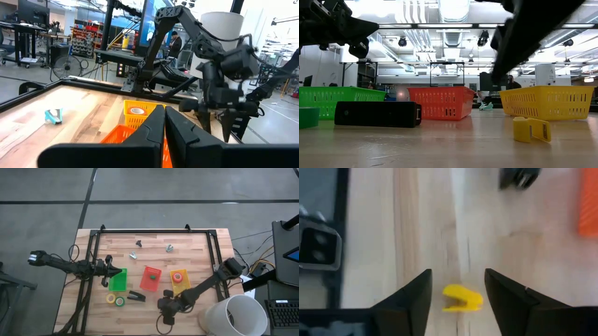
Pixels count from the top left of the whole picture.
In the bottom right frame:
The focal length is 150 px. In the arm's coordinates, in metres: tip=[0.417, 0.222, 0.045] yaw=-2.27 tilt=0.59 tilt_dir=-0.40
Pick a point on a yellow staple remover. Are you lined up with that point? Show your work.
Yellow staple remover: pixel (462, 297)
Where the gripper would land: (467, 278)
Gap right in the picture ≈ -0.004 m
Gap up in the picture ≈ -0.018 m
Picture right, in the arm's axes = (cos(yaw), sin(yaw)) = (cos(-2.27), sin(-2.27)) = (-0.644, -0.765)
Picture up, in the arm's axes = (-sin(yaw), cos(yaw)) = (0.765, -0.644)
Move = gap right * picture right + gap up * picture up = -0.004 * (-0.644, -0.765) + (-0.018) * (0.765, -0.644) = (-0.011, 0.015) m
Target = tip + move = (0.417, 0.222) + (-0.011, 0.015) = (0.406, 0.237) m
Length of the move = sqrt((-0.011)^2 + 0.015^2) = 0.019 m
Lined up (within 0.02 m)? 0.019 < 0.02, so yes
